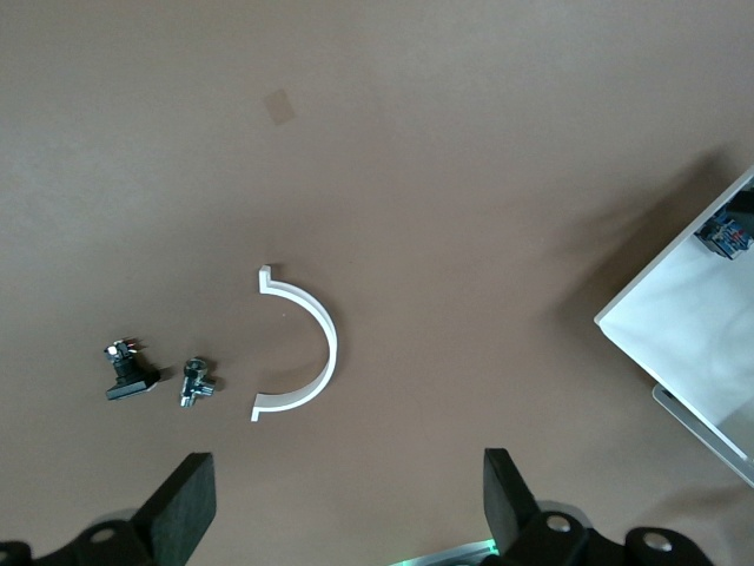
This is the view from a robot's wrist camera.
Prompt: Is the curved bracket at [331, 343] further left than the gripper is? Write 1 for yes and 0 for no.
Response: 1

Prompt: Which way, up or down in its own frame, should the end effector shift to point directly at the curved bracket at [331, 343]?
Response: Down.

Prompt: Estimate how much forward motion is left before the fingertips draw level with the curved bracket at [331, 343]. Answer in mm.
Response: ~355 millimeters.

